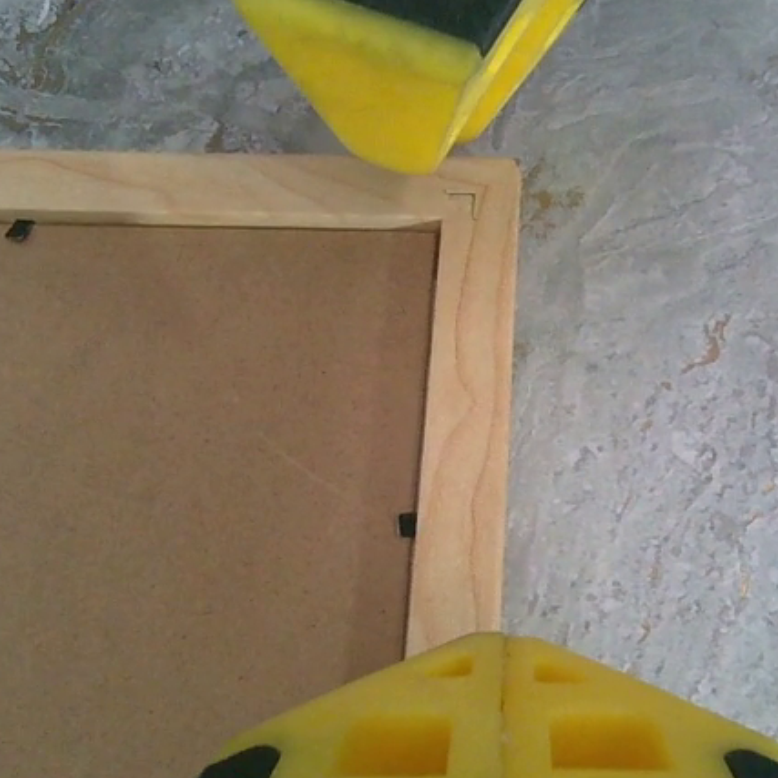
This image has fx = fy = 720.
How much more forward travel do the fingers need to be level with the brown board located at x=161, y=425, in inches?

The brown board located at x=161, y=425: 2 inches.

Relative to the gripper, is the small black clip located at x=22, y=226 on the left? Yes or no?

Yes.

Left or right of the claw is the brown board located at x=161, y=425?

Left, no doubt.

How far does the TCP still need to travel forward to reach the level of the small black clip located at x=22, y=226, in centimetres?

Roughly 8 centimetres.

